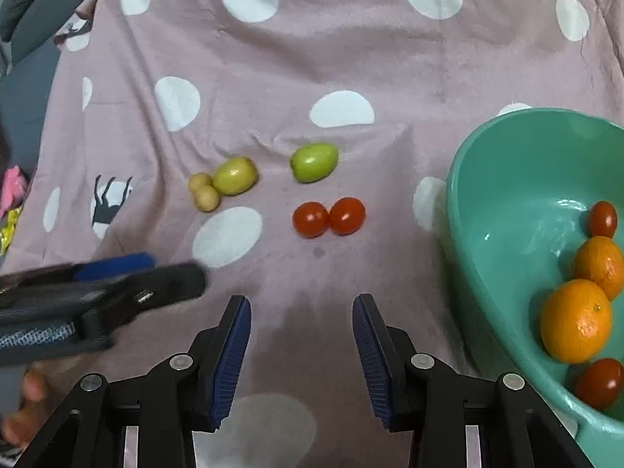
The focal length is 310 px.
the green fruit seen at (x=314, y=161) aperture needed	4.7 cm
dist the yellow-green fruit seen at (x=235, y=176) to the green fruit seen at (x=314, y=161)	7.8 cm
the yellow-green fruit seen at (x=235, y=176) or the green bowl in front	The green bowl
